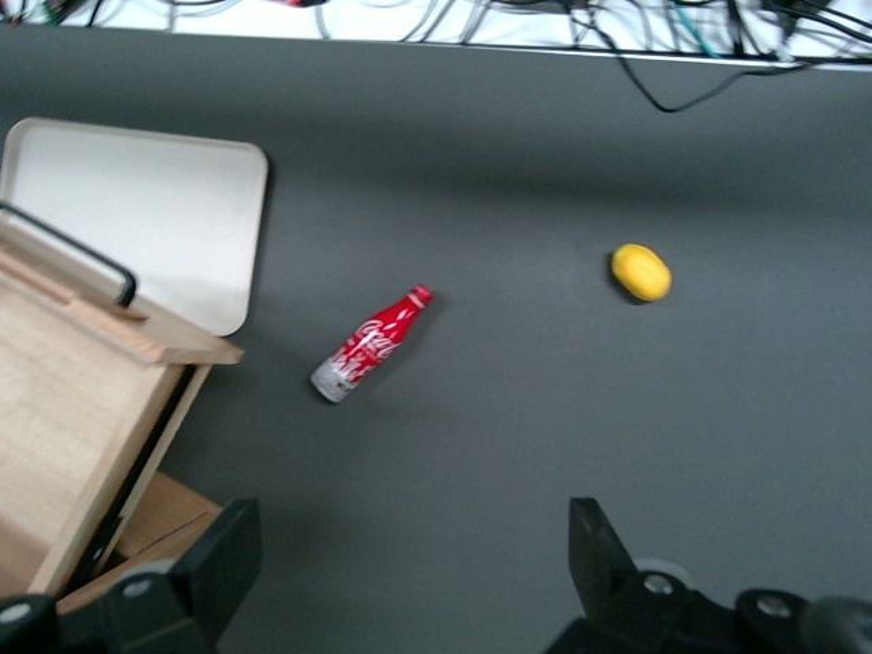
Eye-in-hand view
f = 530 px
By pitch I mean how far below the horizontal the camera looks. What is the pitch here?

87 deg

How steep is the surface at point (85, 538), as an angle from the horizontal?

84 deg

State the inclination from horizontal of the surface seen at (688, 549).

0 deg

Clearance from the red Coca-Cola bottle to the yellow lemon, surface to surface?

24.2 centimeters

